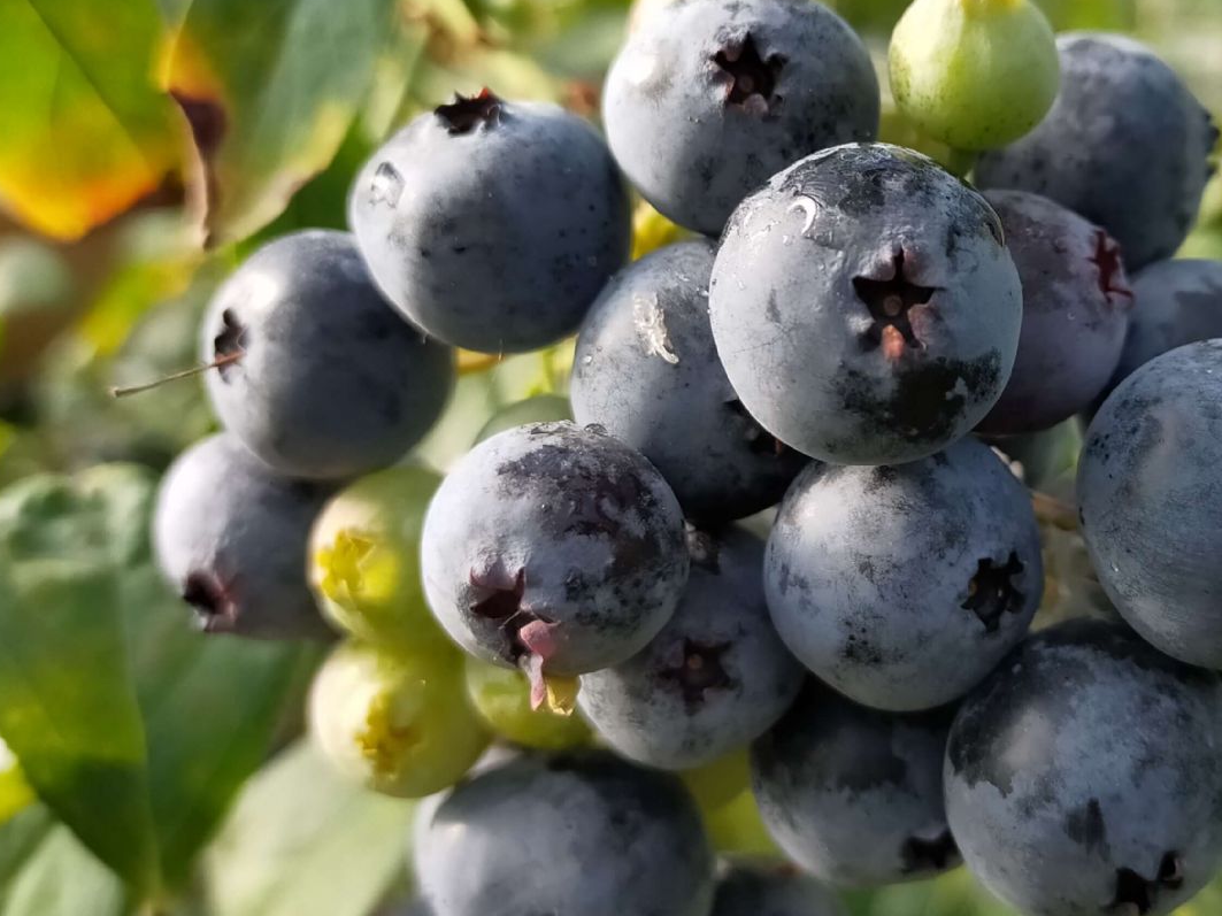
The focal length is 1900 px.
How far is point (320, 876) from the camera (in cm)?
15.7
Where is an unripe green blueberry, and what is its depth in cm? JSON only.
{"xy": [973, 55], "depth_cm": 10.6}
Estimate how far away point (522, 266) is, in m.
0.110
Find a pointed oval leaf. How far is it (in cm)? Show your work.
Location: (53, 643)
Opposite edges: (14, 490), (132, 883)
Size in the image = √((132 − 14)² + (883 − 490)²) = 410 px
True size ≈ 2.8 cm
Depth = focal length × true size / size in the image = 1900 × 2.8 / 410 = 13.0 cm
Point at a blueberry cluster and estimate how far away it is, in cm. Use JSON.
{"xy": [863, 490], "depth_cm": 10.3}
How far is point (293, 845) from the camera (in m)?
0.160
